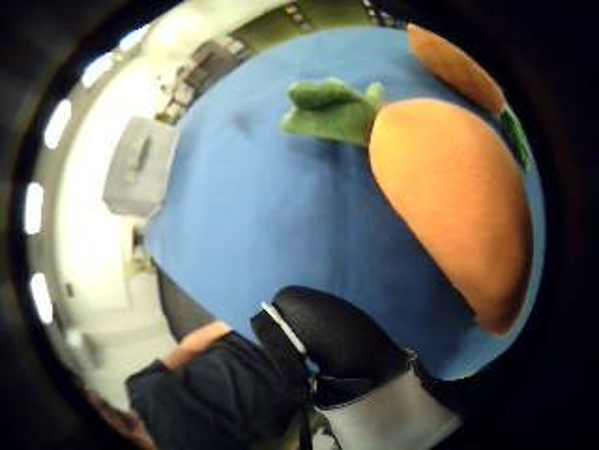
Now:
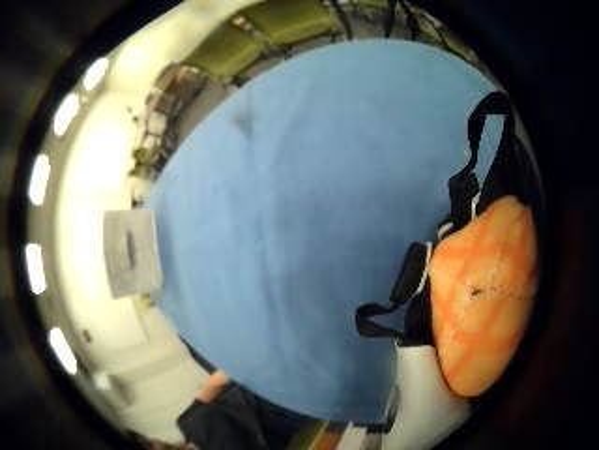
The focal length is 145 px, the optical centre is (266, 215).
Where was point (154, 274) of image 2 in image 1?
[158, 188]
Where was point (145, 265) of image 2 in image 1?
[152, 173]
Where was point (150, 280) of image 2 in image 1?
[152, 193]
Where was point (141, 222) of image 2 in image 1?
[164, 134]
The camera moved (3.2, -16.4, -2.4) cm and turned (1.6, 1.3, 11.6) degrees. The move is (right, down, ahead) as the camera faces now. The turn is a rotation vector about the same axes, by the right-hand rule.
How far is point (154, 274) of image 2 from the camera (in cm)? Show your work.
Match in image 1: (158, 188)
Lens distortion: too large to triangulate
Estimated depth ~ 30.9 cm
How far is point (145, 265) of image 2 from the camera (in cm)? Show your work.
Match in image 1: (152, 173)
Lens distortion: too large to triangulate
Estimated depth ~ 29.7 cm
